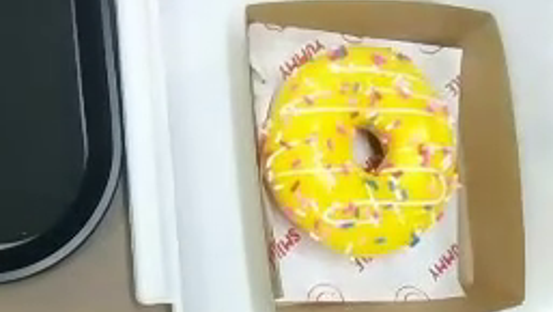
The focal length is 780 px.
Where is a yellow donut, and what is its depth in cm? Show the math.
Position in the image: (375, 207)
Endpoints: (358, 46), (358, 254)
Size in pixels = 254 - 46 = 208 px
Physical size: about 9.2 cm
Distance from the camera = focal length * physical size / size in pixels = 780 * 9.2 / 208 = 34.5 cm
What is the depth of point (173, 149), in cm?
33.5
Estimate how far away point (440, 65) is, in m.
0.361
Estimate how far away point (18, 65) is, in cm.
33.4
